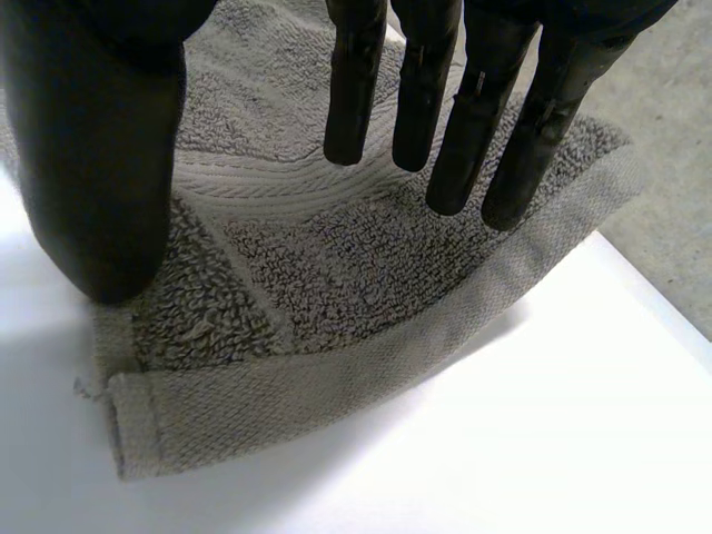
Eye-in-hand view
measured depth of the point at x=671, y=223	53.7 cm
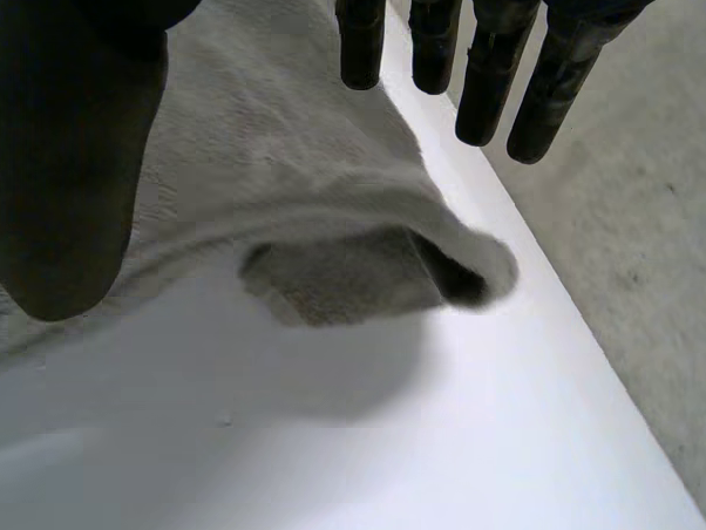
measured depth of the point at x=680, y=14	57.4 cm
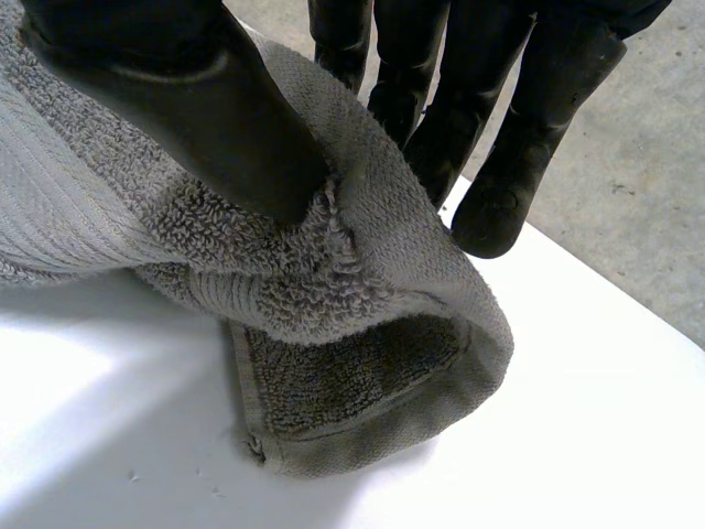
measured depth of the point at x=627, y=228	58.5 cm
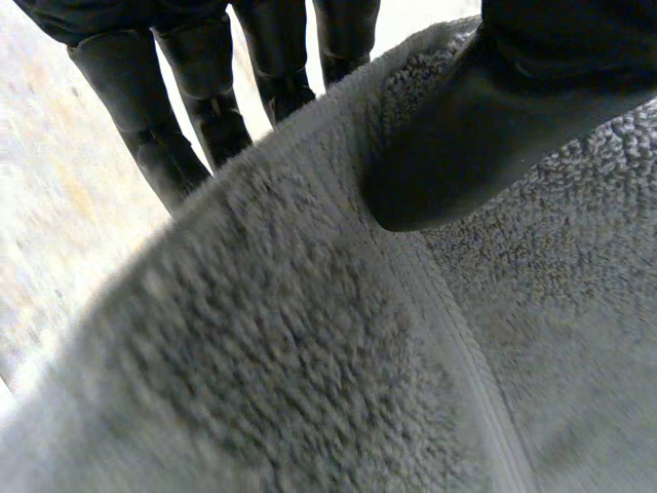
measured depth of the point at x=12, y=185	62.7 cm
